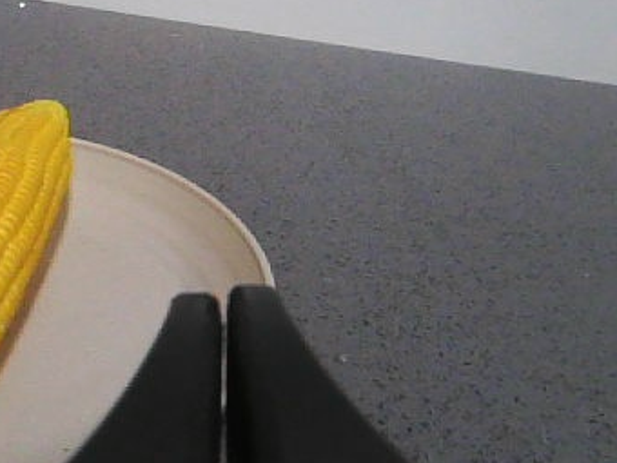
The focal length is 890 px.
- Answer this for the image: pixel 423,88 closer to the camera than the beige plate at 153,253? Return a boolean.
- False
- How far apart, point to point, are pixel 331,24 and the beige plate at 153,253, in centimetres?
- 37.4 cm
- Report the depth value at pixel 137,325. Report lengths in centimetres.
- 30.2 cm
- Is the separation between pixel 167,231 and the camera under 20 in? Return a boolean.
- True
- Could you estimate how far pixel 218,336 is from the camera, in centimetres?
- 10.2 cm
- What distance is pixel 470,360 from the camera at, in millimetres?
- 338 mm
